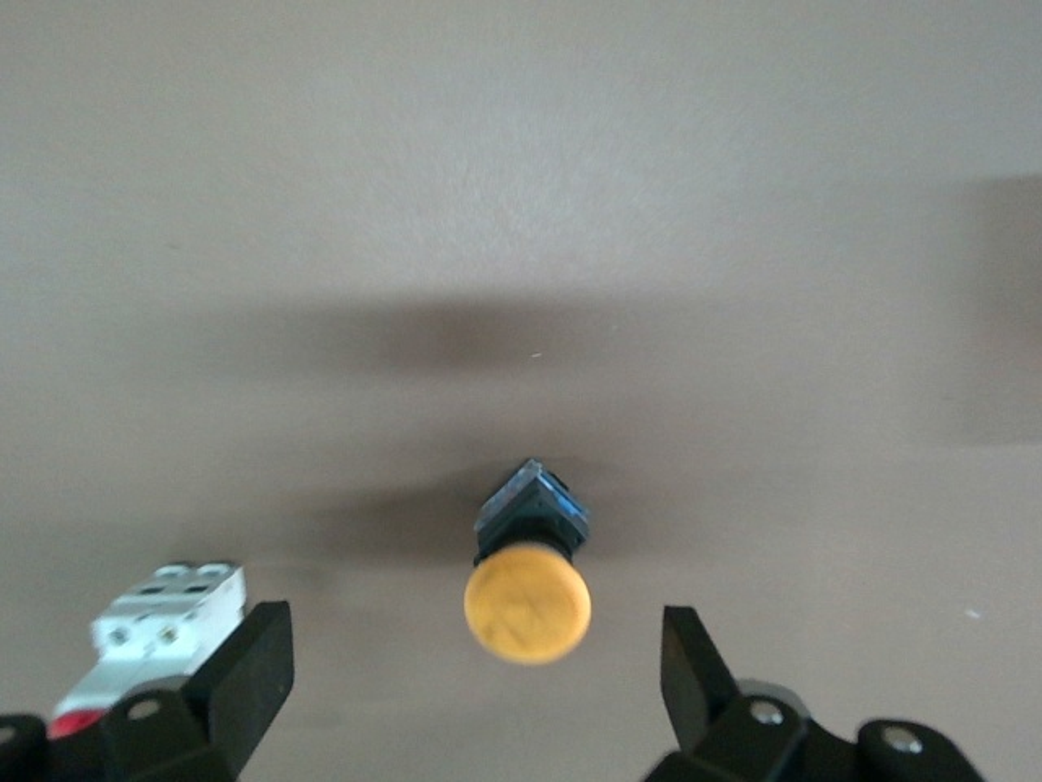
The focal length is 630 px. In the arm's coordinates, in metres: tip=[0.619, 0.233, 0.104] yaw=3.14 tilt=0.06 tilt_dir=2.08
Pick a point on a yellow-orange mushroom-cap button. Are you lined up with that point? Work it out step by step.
Yellow-orange mushroom-cap button: at (526, 598)
Going straight down, the gripper lands at: (485, 575)
Error right in the image ≈ 0.012 m
Error up in the image ≈ -0.007 m
Image right, in the arm's axes = (cos(yaw), sin(yaw)) = (cos(3.14), sin(3.14)) = (-1.000, 0.002)
Image up, in the arm's axes = (-sin(yaw), cos(yaw)) = (-0.002, -1.000)
Move = error right * image right + error up * image up = 0.012 * (-1.000, 0.002) + (-0.007) * (-0.002, -1.000) = (-0.012, 0.007) m
Goal = tip + move = (0.619, 0.233) + (-0.012, 0.007) = (0.607, 0.240) m
Length of the move = sqrt((-0.012)^2 + 0.007^2) = 0.014 m
Lined up (within 0.02 m)? 0.014 < 0.02, so yes
